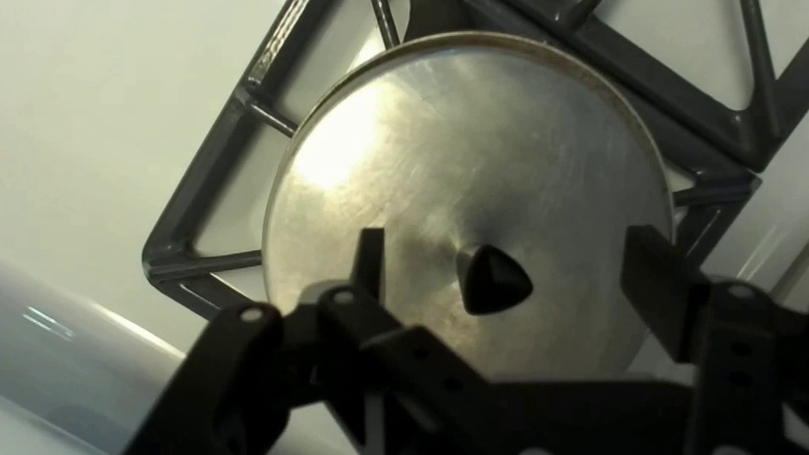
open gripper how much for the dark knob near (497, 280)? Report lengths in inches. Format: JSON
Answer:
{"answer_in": 0.8}
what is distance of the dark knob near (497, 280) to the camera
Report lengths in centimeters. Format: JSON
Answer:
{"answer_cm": 17.3}
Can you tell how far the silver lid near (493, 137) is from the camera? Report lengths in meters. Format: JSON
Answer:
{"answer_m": 0.199}
